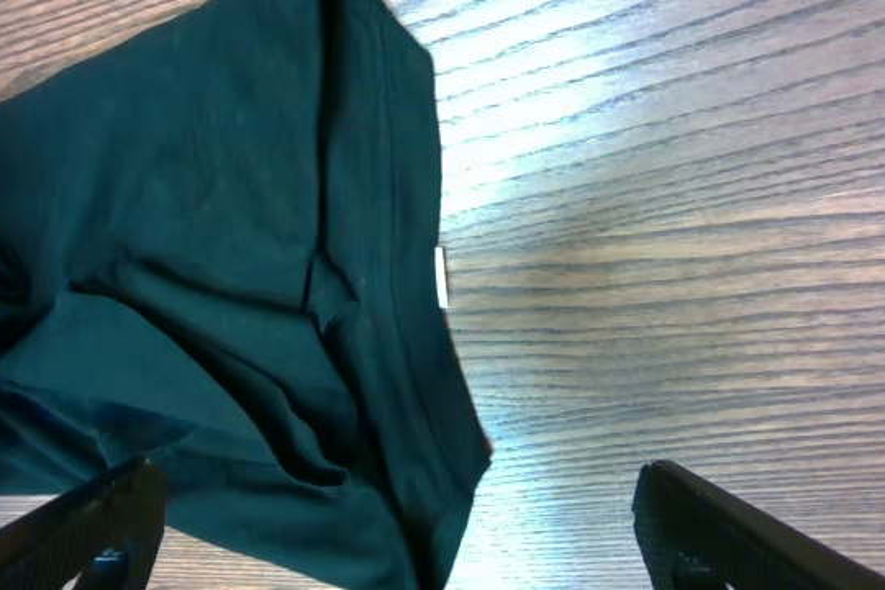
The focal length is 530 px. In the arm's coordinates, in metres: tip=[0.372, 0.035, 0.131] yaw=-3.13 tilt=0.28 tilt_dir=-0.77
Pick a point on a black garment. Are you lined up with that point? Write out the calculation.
Black garment: pixel (200, 181)
Going straight down, the gripper lands at: (465, 302)
Gap right in the image ≈ -0.119 m
Gap up in the image ≈ 0.050 m
Image right, in the arm's axes = (cos(yaw), sin(yaw)) = (cos(-3.13), sin(-3.13)) = (-1.000, -0.012)
Image up, in the arm's axes = (-sin(yaw), cos(yaw)) = (0.012, -1.000)
Move = gap right × image right + gap up × image up = -0.119 × (-1.000, -0.012) + 0.050 × (0.012, -1.000) = (0.120, -0.049) m
New position = tip + move = (0.372, 0.035) + (0.120, -0.049) = (0.492, -0.014) m
Length of the move = √(0.120² + (-0.049)²) = 0.130 m
Lined up (within 0.02 m)? 0.130 ≥ 0.02, so no
